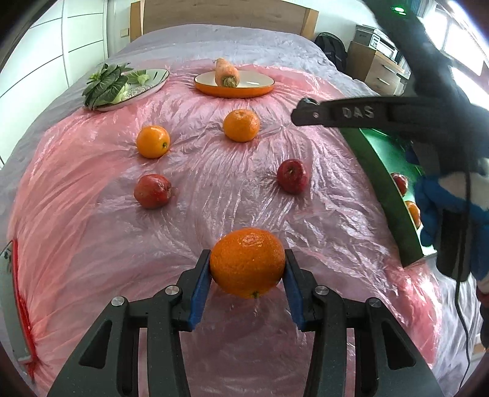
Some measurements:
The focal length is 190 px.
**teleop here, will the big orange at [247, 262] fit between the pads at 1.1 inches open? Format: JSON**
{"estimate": false}

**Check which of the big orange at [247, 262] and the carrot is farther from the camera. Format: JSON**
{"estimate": "carrot"}

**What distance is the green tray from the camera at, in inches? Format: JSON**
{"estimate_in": 8.1}

